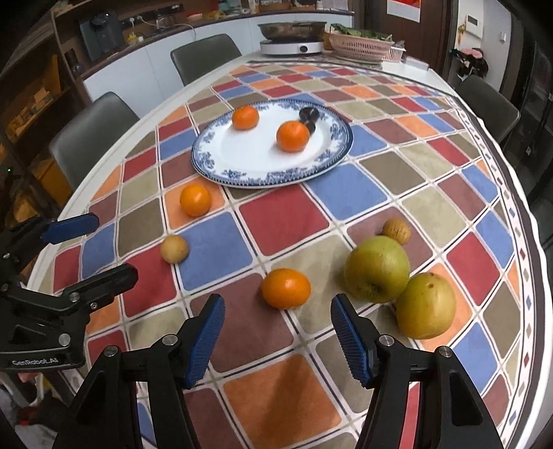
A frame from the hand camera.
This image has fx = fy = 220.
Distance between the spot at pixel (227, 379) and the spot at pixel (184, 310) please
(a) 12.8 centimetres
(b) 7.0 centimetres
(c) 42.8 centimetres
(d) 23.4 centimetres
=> (b) 7.0 centimetres
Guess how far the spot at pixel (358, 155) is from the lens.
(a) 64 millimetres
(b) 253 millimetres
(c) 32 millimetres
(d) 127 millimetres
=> (b) 253 millimetres
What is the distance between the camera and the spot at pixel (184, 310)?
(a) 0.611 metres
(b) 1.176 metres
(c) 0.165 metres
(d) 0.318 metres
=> (c) 0.165 metres
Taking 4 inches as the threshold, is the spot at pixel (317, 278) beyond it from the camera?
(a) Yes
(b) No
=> (a) Yes
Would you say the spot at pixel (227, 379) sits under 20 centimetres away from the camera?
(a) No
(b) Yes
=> (b) Yes
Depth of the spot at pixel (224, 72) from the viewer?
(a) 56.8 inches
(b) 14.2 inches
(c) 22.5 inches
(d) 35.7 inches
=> (c) 22.5 inches
